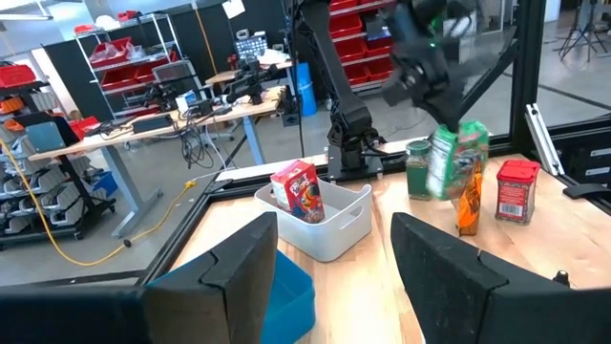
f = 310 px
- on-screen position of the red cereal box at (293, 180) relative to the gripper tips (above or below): above
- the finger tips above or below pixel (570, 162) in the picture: below
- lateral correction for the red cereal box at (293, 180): left
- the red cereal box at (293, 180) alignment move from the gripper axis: left by 3.6 cm, down by 13.2 cm
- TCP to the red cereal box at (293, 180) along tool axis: 39.4 cm
